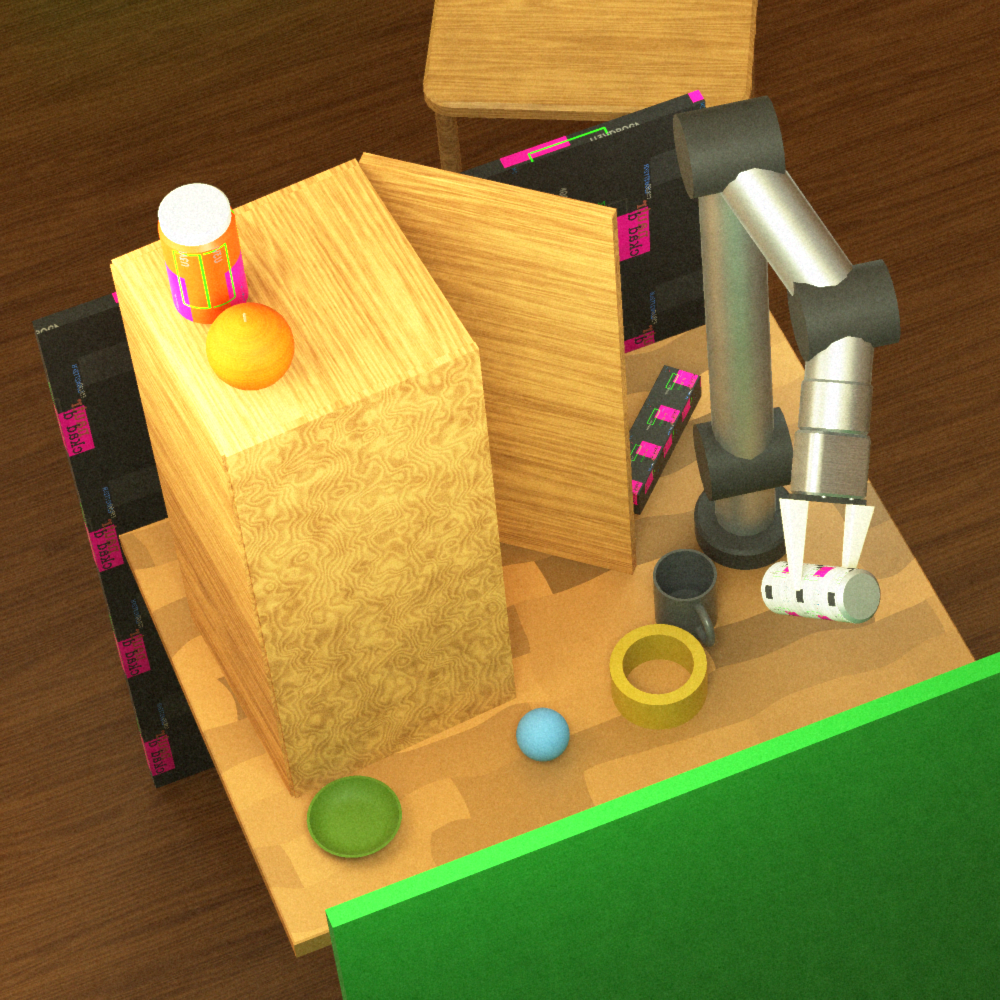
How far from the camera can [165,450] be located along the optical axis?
12.260ft

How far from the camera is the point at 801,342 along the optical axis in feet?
11.99

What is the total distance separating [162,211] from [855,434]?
723mm

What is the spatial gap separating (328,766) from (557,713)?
0.25 metres

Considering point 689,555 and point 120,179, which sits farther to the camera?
point 120,179

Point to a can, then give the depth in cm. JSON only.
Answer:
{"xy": [822, 593], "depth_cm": 360.5}

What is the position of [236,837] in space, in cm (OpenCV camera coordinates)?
(-34.4, 44.1, 484.1)

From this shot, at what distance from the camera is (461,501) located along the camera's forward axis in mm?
3658

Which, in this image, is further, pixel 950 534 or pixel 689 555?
pixel 950 534

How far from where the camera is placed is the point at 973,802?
11.580 ft

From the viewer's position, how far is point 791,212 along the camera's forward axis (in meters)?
3.61

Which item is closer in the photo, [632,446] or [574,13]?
[632,446]

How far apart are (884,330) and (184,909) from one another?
1561 millimetres

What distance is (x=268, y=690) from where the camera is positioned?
3.76 meters

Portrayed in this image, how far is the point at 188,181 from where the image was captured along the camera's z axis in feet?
18.10

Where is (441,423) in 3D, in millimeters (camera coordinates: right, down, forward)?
(-56, -73, 3547)

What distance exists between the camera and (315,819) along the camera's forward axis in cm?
388.6

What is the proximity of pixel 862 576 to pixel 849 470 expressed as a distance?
0.367 feet
